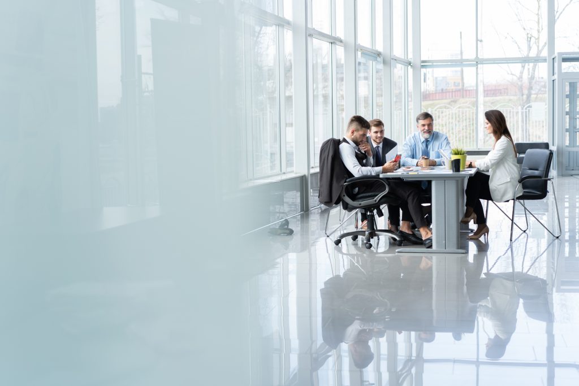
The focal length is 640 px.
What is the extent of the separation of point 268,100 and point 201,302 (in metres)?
6.29

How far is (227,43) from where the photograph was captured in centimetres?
185

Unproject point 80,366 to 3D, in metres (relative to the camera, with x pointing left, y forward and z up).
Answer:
(0.54, 1.68, -0.45)

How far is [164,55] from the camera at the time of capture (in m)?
1.75

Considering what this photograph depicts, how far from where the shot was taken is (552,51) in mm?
15031

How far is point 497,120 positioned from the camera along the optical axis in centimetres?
602

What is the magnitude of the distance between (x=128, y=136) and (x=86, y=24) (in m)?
0.50

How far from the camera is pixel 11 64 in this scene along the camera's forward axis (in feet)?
5.10

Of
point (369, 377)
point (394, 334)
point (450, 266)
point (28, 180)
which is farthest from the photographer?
point (450, 266)

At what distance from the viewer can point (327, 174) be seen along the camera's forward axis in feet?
19.1

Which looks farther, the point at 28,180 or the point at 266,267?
the point at 266,267

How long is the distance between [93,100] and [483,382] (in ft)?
6.27

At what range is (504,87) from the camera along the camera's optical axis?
629 inches

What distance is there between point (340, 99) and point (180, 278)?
349 inches

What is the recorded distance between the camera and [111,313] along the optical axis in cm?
181

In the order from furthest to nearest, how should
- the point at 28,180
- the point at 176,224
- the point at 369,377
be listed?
the point at 369,377, the point at 176,224, the point at 28,180

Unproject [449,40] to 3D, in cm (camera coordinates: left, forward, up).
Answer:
(-403, 1620, 382)

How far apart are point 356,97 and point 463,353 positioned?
7.86m

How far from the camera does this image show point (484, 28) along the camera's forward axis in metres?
16.1

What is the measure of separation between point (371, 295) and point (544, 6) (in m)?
13.6

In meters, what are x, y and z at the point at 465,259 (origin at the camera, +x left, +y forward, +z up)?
(-1.45, 5.33, -0.55)

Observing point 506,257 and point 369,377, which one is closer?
point 369,377
